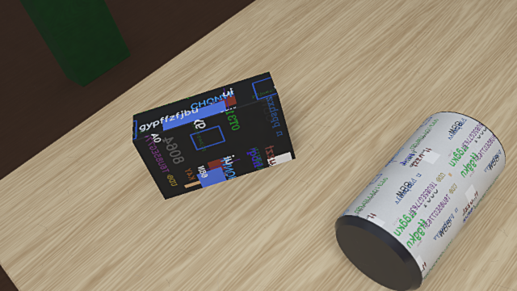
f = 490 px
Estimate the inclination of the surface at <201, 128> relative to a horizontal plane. 90°.
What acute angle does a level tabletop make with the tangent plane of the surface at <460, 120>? 4°.
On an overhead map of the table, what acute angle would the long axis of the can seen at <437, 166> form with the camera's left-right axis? 47°.
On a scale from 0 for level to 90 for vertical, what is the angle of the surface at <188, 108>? 0°.
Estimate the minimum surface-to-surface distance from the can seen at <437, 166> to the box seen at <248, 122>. 10 cm.
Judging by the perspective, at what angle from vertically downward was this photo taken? 49°.
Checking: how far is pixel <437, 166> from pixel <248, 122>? 16 cm.
